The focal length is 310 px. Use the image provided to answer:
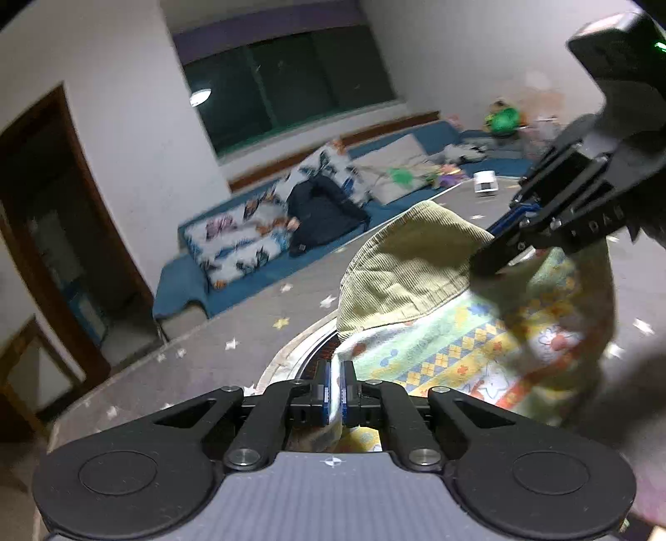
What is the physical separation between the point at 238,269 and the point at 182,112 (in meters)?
1.127

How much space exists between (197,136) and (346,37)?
7.160 ft

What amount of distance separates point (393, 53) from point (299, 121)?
53.43 inches

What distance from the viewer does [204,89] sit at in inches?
85.77

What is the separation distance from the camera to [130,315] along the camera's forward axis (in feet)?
9.484

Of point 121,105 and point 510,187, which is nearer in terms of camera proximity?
point 510,187

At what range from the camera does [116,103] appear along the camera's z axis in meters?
1.322

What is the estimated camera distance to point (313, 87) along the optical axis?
2.659 metres

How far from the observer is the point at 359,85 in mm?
2855

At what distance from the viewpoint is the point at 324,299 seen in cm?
44.4

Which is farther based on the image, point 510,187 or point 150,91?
point 150,91

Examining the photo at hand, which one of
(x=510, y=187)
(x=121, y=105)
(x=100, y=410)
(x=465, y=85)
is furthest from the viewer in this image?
(x=465, y=85)

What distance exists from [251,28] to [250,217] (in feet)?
6.838

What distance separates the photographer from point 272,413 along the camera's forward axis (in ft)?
0.259

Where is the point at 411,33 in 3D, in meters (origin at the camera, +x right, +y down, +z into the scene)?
(0.716, -2.536, 2.257)

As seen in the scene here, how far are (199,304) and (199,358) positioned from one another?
0.809 metres

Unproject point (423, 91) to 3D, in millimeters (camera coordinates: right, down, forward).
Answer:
(865, -2045, 2671)

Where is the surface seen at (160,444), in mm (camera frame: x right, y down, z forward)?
(-42, 36, 58)

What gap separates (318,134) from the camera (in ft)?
7.657

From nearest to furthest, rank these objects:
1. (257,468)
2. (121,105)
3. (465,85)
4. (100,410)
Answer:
(257,468), (100,410), (121,105), (465,85)

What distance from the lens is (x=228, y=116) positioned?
2376mm

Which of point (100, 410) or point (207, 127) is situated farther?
point (207, 127)

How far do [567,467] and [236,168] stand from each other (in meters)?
2.279
